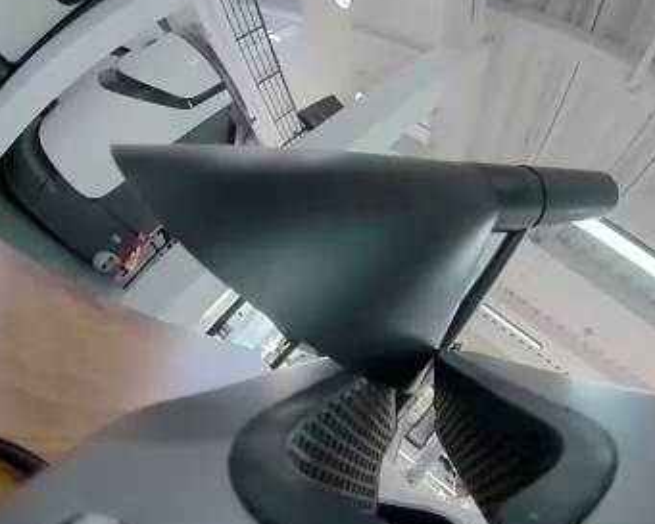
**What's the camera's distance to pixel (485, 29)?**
126.3 cm

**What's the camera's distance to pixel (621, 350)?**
261.4 cm

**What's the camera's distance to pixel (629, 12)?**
57.4 cm

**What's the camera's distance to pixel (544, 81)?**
129.4 cm

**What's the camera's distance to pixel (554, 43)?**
93.3 cm

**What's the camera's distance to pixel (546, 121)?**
150.9 cm

